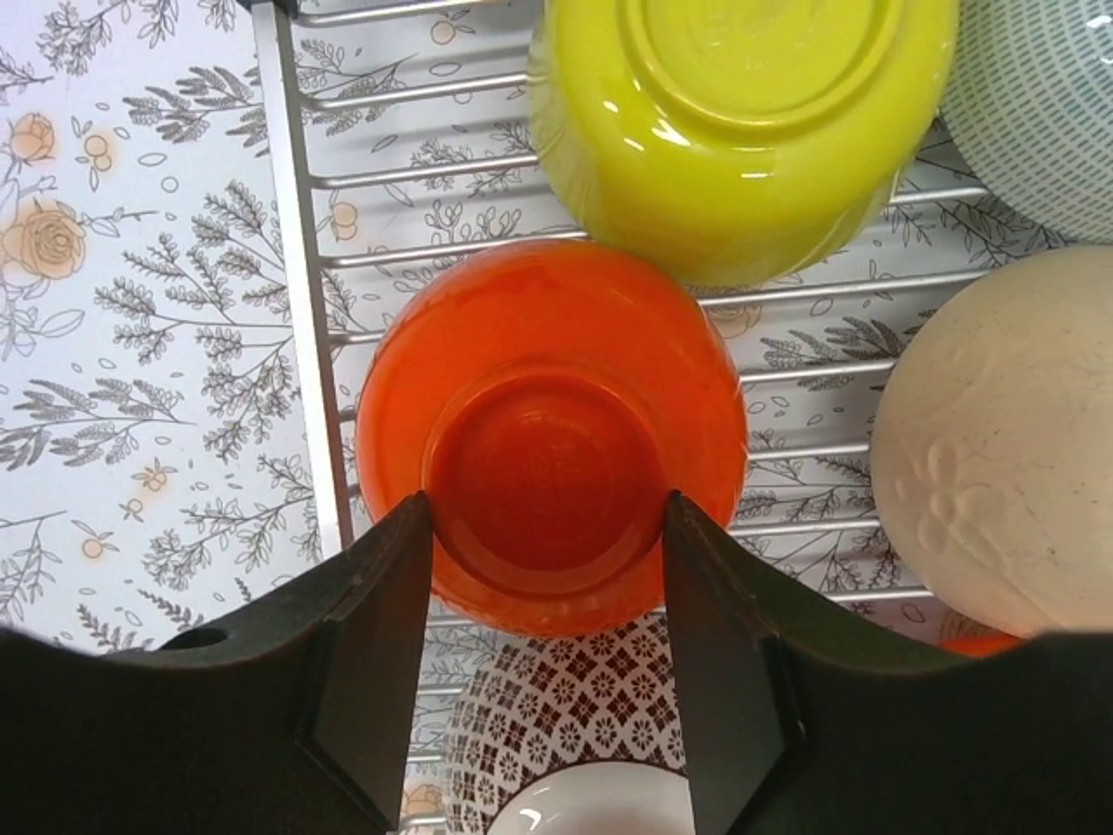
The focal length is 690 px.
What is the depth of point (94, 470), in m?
0.273
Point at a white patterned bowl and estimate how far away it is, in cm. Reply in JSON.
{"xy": [557, 731], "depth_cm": 18.0}
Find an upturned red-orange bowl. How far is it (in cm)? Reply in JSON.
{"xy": [550, 437], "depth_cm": 14.4}
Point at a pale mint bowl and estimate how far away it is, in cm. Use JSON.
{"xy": [1046, 96], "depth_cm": 16.1}
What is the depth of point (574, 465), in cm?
14.4
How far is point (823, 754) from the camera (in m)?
0.060
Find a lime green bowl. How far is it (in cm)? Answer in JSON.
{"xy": [741, 124], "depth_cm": 14.5}
